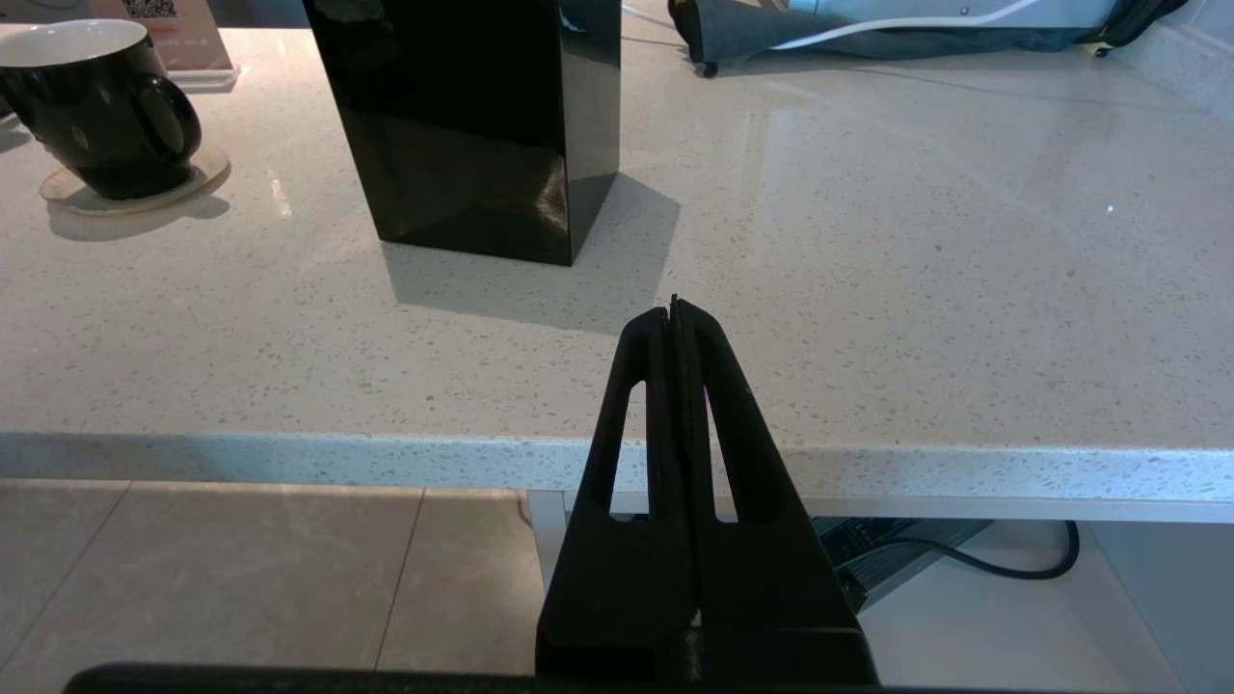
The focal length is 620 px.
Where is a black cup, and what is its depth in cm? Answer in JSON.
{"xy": [96, 99], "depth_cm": 38.5}
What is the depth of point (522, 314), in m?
0.346
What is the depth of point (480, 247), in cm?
38.0
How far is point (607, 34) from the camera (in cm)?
34.5
